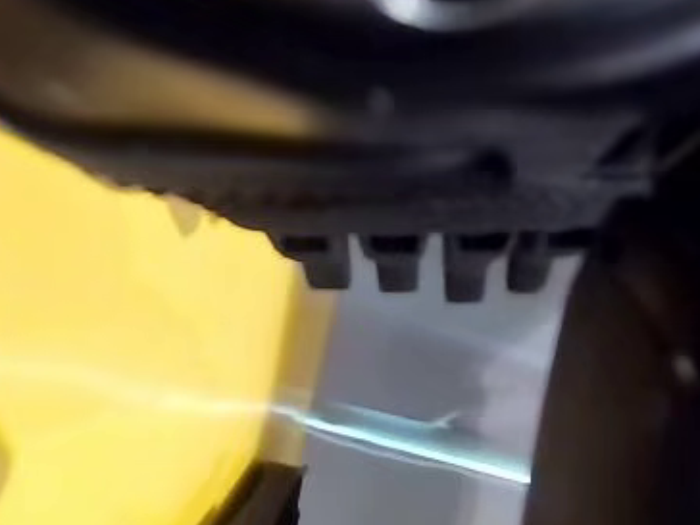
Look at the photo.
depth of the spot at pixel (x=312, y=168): 61mm.
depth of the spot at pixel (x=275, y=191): 69mm.
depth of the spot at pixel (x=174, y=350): 186mm.
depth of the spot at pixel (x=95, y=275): 140mm.
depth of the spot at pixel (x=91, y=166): 67mm.
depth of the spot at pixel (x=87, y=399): 145mm.
